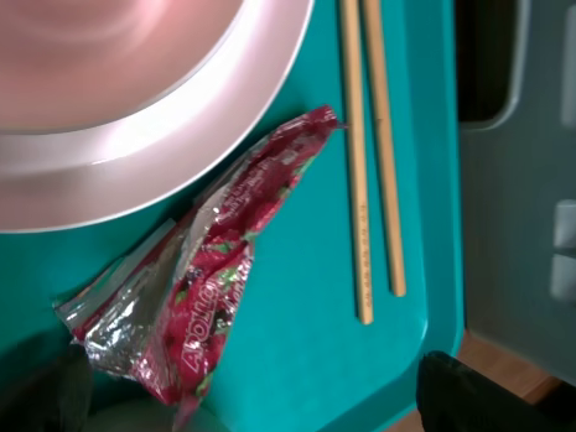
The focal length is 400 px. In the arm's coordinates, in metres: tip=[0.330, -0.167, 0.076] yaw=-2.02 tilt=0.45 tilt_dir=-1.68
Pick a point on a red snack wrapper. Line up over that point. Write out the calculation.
Red snack wrapper: pixel (149, 317)
Going straight down, the gripper lands at: (185, 270)
Offset right in the image ≈ -0.016 m
Offset up in the image ≈ -0.011 m
Image right, in the arm's axes = (cos(yaw), sin(yaw)) = (cos(-2.02), sin(-2.02)) = (-0.434, -0.901)
Image up, in the arm's axes = (-sin(yaw), cos(yaw)) = (0.901, -0.434)
Move = offset right · image right + offset up · image up = -0.016 · (-0.434, -0.901) + (-0.011) · (0.901, -0.434) = (-0.003, 0.019) m
New position = tip + move = (0.330, -0.167) + (-0.003, 0.019) = (0.327, -0.148) m
Length of the move = √((-0.003)² + 0.019²) = 0.019 m
Lined up before moving (within 0.02 m)? 0.019 < 0.02, so yes
